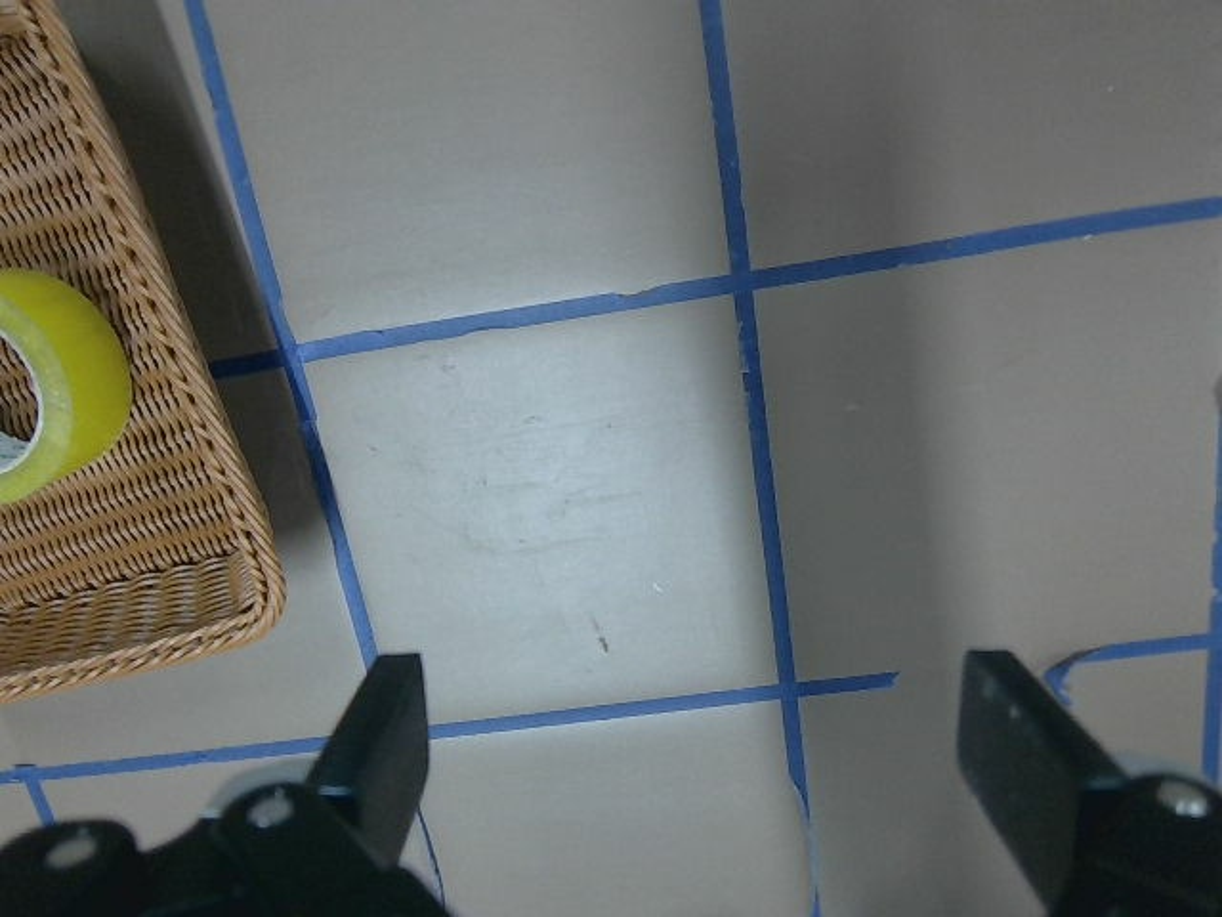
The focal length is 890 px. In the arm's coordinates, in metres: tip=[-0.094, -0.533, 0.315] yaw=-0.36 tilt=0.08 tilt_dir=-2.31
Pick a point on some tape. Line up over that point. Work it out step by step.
Tape: pixel (65, 342)
Spot straight below the gripper: (680, 359)
Gap right in the picture ≈ -0.290 m
Gap up in the picture ≈ 0.020 m
Picture right, in the arm's axes = (cos(yaw), sin(yaw)) = (cos(-0.36), sin(-0.36)) = (0.936, -0.352)
Picture up, in the arm's axes = (-sin(yaw), cos(yaw)) = (0.352, 0.936)
Move = gap right × picture right + gap up × picture up = -0.290 × (0.936, -0.352) + 0.020 × (0.352, 0.936) = (-0.264, 0.121) m
Target = tip + move = (-0.094, -0.533) + (-0.264, 0.121) = (-0.358, -0.412) m
Distance to move = √((-0.264)² + 0.121²) = 0.290 m
Lined up before the move (within 0.02 m)? 0.290 ≥ 0.02, so no
